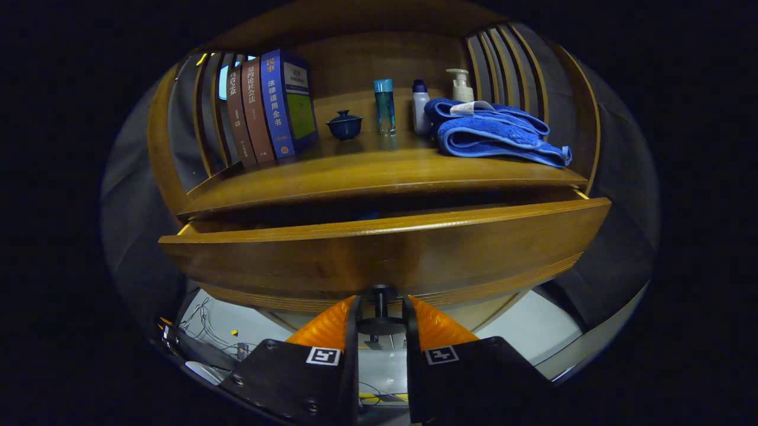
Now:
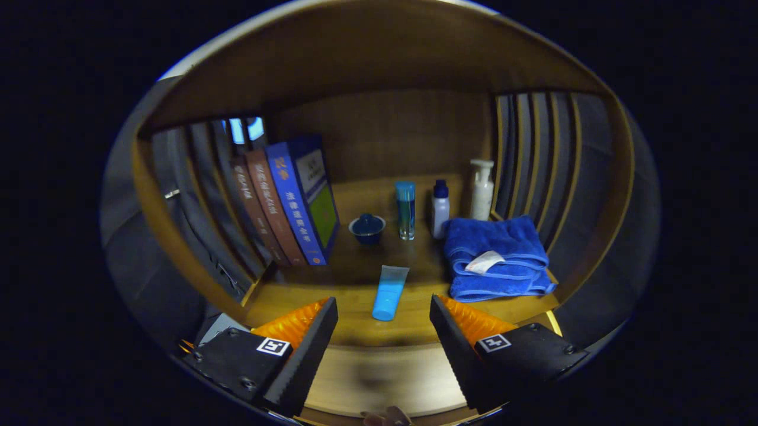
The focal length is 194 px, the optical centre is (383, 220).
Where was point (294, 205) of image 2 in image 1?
[272, 89]
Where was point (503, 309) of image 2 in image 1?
[518, 166]
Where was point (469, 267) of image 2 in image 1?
[454, 108]
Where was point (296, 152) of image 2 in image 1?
[286, 58]
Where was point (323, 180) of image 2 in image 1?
[305, 90]
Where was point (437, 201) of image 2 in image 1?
[416, 94]
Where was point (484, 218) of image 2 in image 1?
hidden
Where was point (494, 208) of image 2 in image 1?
hidden
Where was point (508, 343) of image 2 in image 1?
on the gripper
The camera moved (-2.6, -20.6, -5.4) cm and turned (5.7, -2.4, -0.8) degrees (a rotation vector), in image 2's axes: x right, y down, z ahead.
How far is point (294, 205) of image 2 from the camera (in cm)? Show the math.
Match in image 1: (272, 89)
Lens distortion: too large to triangulate
Depth ≈ 30.0 cm
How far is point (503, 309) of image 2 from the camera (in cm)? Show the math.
Match in image 1: (518, 166)
Lens distortion: too large to triangulate
Depth ≈ 22.3 cm
